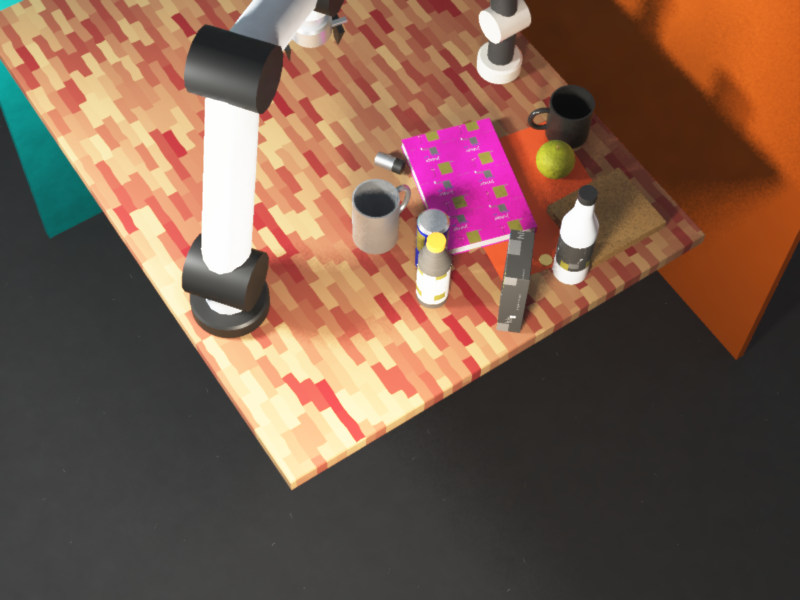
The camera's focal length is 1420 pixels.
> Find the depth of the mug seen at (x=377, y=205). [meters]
2.44 m
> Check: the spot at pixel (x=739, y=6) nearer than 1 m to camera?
No
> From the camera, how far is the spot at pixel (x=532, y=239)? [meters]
2.26 m
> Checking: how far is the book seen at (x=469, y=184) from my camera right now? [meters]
2.49 m
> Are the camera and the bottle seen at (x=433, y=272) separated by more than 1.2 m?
Yes
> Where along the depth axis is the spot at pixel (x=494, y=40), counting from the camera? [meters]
2.53 m
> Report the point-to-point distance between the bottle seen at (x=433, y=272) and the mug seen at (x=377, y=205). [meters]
0.22 m
